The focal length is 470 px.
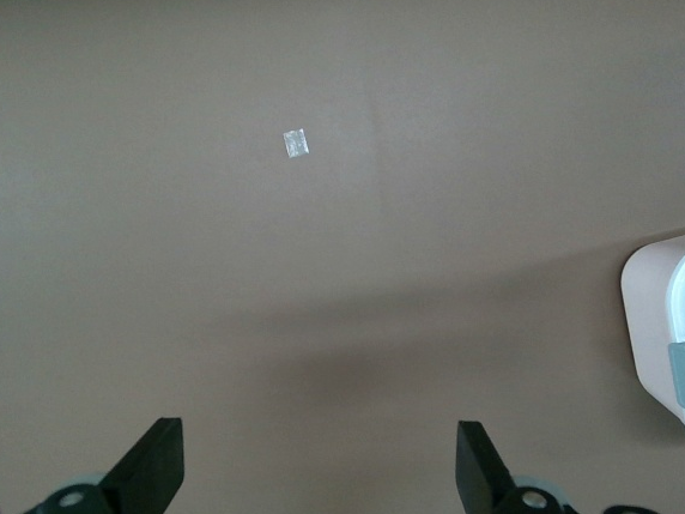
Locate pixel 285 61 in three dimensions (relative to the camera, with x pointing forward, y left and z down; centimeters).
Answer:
(52.6, 6.5, -22.2)

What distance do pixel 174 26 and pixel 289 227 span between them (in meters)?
0.261

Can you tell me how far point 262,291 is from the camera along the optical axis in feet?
1.858

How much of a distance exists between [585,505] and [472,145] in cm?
48.4

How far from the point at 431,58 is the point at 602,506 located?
0.602 metres

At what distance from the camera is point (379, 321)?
56.6cm

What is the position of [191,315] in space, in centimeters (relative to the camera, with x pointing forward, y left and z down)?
(57.5, 18.7, 7.2)

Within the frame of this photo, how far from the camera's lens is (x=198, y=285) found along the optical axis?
569 millimetres

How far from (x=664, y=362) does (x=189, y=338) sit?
523 millimetres

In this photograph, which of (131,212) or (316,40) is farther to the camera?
(131,212)

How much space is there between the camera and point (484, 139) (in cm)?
53.0

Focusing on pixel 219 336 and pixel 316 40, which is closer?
pixel 316 40

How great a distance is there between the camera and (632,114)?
520 mm

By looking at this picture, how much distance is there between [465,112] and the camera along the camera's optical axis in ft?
1.727

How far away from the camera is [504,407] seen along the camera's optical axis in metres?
0.577

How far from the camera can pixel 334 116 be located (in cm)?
53.2

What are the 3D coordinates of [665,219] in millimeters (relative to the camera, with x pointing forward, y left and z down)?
(534, -379, -44)

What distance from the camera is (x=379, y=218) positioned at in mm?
547

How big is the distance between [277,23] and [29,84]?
298 mm

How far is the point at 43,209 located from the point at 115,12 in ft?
0.805

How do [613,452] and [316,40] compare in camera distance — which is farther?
[613,452]
